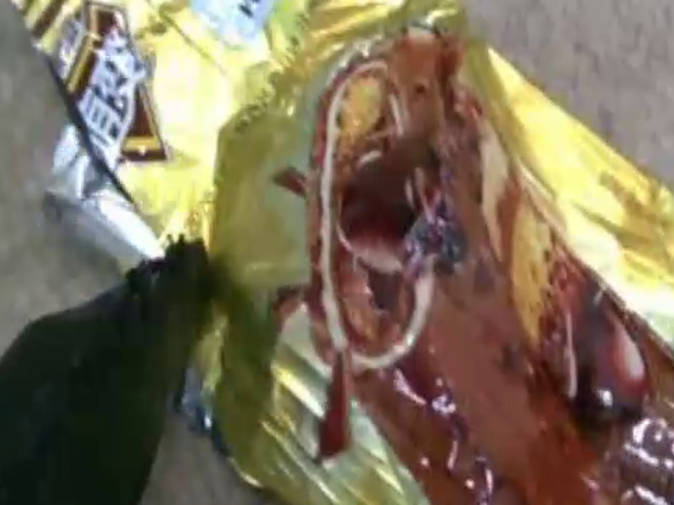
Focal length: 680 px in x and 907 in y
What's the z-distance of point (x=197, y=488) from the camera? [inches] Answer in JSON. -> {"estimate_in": 4.7}
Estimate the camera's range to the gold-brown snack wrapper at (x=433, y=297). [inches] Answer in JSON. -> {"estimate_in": 4.6}
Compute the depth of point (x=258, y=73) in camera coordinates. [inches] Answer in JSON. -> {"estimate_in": 5.2}
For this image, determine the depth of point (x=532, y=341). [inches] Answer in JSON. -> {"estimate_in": 4.6}
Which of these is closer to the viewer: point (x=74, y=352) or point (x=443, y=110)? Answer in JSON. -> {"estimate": "point (x=74, y=352)"}
